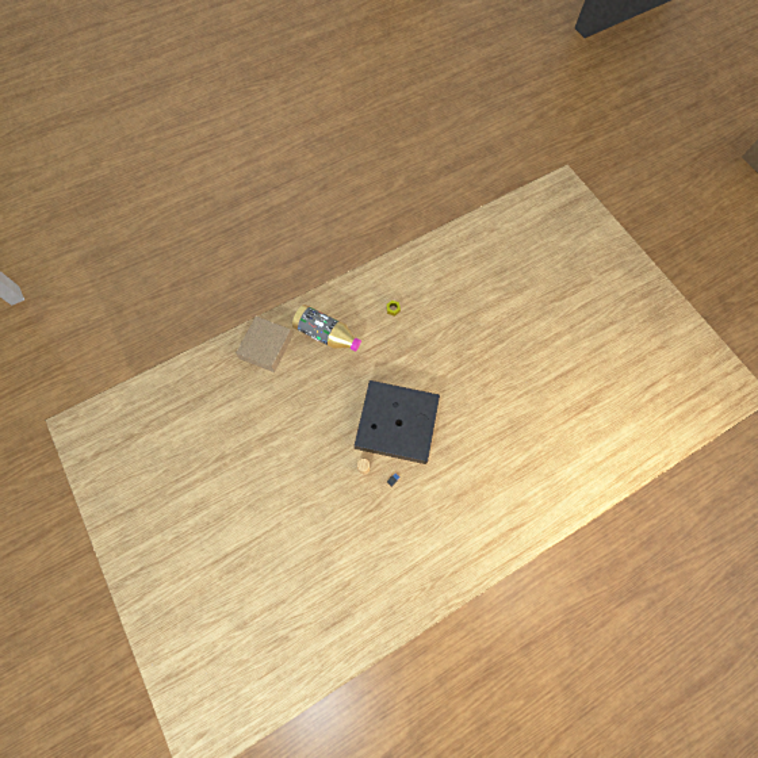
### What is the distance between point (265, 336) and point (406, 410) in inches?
14.6

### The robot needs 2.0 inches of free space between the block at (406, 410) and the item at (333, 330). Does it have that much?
Yes

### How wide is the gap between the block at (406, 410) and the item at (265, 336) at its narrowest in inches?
8.6

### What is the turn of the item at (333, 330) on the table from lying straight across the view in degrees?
28

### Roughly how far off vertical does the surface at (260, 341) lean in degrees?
90

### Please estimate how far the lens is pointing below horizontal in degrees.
70

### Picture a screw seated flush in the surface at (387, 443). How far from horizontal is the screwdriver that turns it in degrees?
90

